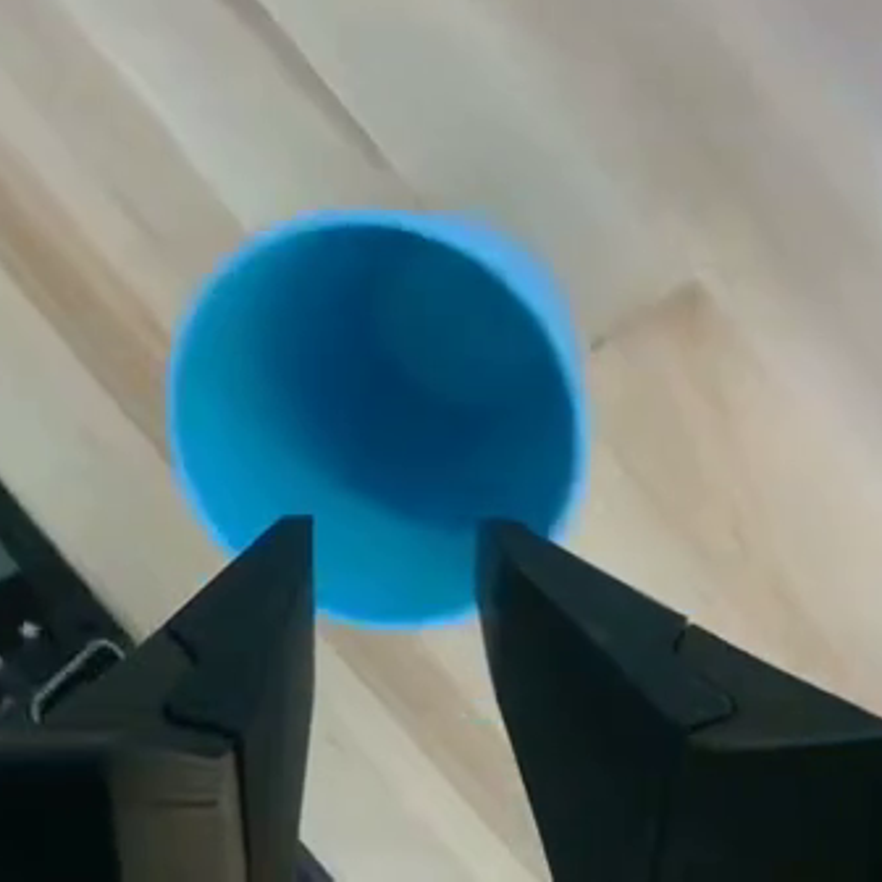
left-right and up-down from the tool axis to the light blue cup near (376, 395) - right: 0.1 centimeters and down: 2.5 centimeters
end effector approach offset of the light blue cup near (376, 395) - 12.8 centimeters
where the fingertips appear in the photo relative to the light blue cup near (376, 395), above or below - below
